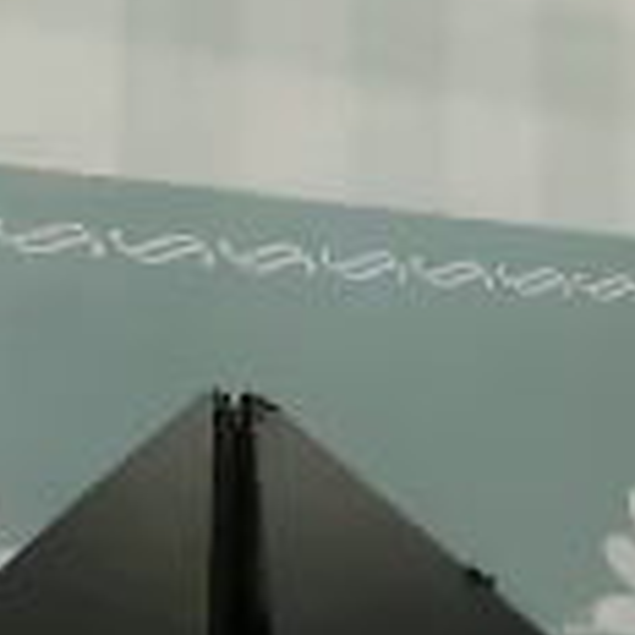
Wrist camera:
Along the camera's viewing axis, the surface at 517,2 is 45.1 cm out.
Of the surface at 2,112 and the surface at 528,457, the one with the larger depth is the surface at 528,457.
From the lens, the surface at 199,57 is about 38.3 cm away.
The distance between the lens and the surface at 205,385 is 37.8 cm.
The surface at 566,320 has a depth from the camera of 45.6 cm.
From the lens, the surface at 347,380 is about 40.5 cm away.
